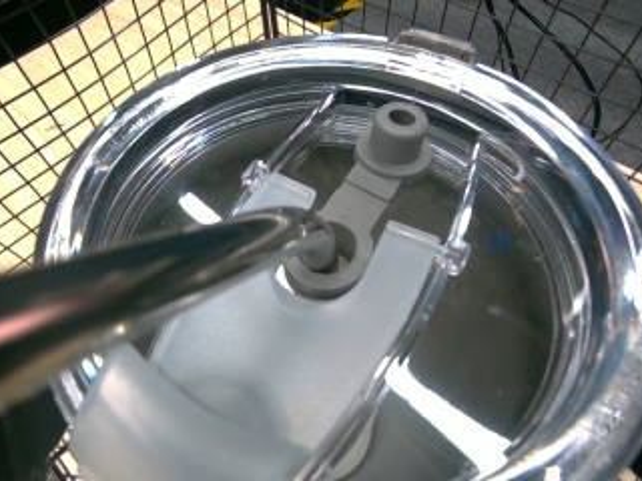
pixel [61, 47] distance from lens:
15.5in
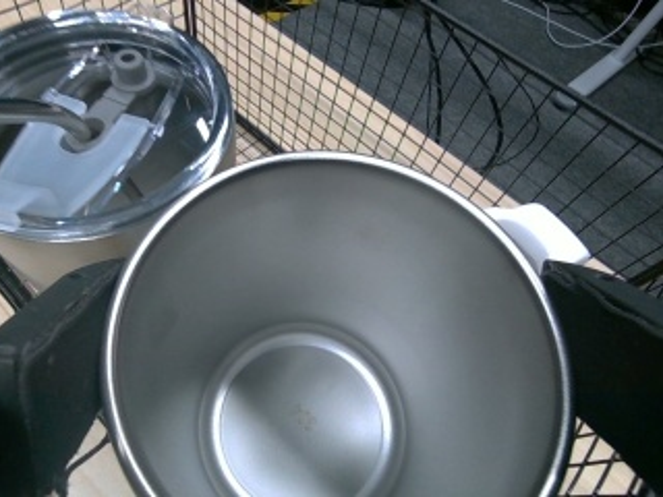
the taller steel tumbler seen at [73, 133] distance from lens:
4.9in
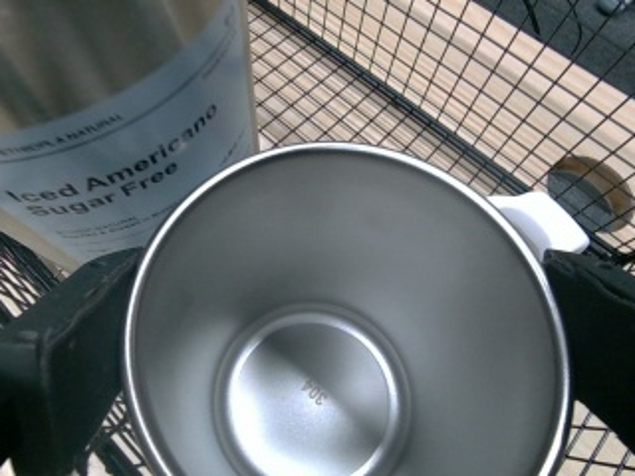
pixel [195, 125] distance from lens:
3.5in
